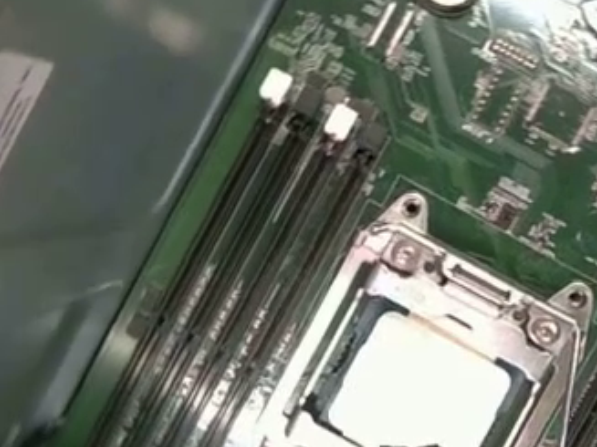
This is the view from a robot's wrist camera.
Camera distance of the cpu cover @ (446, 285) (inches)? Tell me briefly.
In this image, the depth of the cpu cover @ (446, 285) is roughly 8 inches.
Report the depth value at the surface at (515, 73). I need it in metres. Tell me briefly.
The camera sees the surface at (515, 73) at a depth of 0.21 metres.
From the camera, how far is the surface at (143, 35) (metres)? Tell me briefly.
The depth of the surface at (143, 35) is 0.14 metres.
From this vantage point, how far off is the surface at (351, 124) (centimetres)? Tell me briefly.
The distance between the lens and the surface at (351, 124) is 20 centimetres.
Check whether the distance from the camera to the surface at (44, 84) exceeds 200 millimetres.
no
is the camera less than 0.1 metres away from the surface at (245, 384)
no
